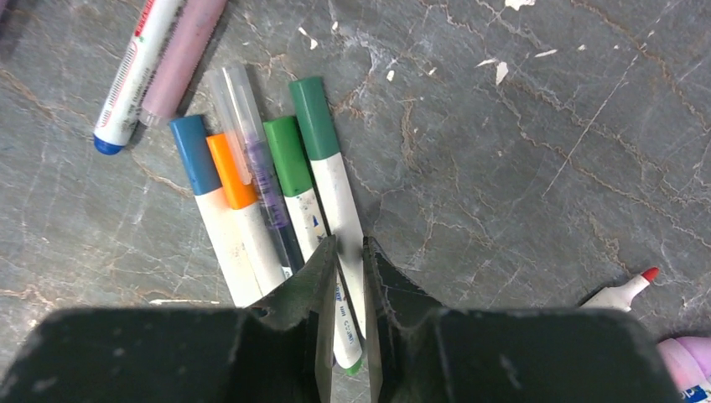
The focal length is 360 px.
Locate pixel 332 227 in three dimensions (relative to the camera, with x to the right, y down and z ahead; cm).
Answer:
(-0.9, 1.1, 15.3)

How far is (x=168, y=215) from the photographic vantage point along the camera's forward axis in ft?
0.521

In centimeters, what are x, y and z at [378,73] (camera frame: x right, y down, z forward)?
(1.0, -4.9, 13.9)

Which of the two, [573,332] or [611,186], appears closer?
[573,332]

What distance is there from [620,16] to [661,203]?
7.9 cm

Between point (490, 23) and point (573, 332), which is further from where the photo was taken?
point (490, 23)

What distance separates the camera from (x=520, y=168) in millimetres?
149

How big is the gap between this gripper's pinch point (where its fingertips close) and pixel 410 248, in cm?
3.0

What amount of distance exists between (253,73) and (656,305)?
0.208 meters

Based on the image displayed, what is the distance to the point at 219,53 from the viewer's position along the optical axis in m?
0.138

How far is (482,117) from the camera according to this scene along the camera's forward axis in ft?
0.470

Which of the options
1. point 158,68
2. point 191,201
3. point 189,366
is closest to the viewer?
point 189,366

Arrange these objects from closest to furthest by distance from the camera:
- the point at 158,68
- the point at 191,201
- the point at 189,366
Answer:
the point at 189,366 → the point at 158,68 → the point at 191,201

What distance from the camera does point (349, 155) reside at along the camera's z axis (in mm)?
149

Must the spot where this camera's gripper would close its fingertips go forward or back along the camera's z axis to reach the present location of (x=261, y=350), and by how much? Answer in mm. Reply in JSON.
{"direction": "back", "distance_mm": 107}

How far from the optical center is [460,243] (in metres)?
0.161

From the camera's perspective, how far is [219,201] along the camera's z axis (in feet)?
0.484

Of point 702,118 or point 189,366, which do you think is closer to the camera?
point 189,366

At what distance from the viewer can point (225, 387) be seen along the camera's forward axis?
1.25 inches

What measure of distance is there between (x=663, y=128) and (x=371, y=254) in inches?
5.08

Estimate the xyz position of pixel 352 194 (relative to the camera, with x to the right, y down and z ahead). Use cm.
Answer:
(0.0, -0.4, 15.4)

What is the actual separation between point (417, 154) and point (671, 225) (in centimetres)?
11.6

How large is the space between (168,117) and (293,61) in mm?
53

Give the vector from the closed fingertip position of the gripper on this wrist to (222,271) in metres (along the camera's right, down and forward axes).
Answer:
(-0.056, 0.013, 0.009)

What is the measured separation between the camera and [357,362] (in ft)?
0.573

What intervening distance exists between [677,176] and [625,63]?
54 millimetres

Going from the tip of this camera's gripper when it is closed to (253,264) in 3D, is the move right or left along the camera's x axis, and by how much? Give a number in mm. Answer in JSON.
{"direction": "left", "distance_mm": 41}
